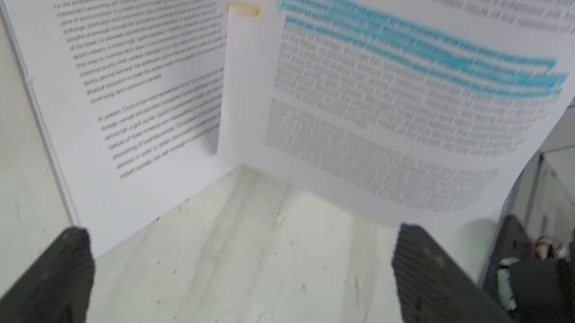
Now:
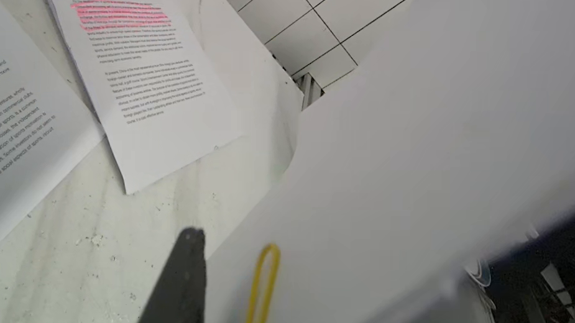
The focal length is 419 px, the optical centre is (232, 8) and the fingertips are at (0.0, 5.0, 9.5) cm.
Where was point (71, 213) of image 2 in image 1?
[261, 186]
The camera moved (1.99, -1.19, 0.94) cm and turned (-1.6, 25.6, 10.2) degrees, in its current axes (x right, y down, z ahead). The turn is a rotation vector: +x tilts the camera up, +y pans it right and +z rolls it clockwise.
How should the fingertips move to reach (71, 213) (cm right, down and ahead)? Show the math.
Same point in image 1: (261, 186)
Lens distortion: small
With the camera's turn undone = (261, 186) rotated by (1.6, -25.6, -10.2) degrees = (101, 191)
Shift in x = 101 - 71 = 30 px
Pixels from centre = 101 - 232 = -131 px
Depth = (focal length * move right - pixels from centre * move ahead) / shift = (419 * 1.99 - (-131) * 0.94) / 30 = (833.81 - (-123.14)) / 30 = 956.95 / 30 = 31.9 cm
Right of the camera: about -12.3 cm
Down from the camera: about 14.7 cm
From the fingertips = (right, down, depth) - fingertips = (-12.3, 14.7, 31.9) - (0.0, 5.0, 9.5) = (-12.3, 9.7, 22.4) cm
Between the fingers? no
